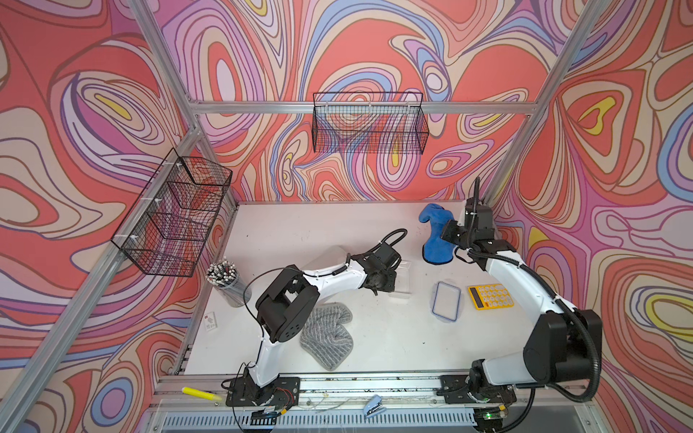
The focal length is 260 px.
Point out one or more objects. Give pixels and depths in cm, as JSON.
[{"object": "cup of pens", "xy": [227, 275], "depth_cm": 78.5}]
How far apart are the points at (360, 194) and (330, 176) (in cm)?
16.8
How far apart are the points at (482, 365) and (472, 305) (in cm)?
27.6
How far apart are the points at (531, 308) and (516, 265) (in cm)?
9.9
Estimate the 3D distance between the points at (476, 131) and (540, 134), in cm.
20.5
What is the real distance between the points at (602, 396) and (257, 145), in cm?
133.6
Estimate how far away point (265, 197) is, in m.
1.243
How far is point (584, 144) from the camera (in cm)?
74.2
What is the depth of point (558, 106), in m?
0.845
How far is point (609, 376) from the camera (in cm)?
68.2
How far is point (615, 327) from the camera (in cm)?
66.1
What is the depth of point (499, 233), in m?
1.170
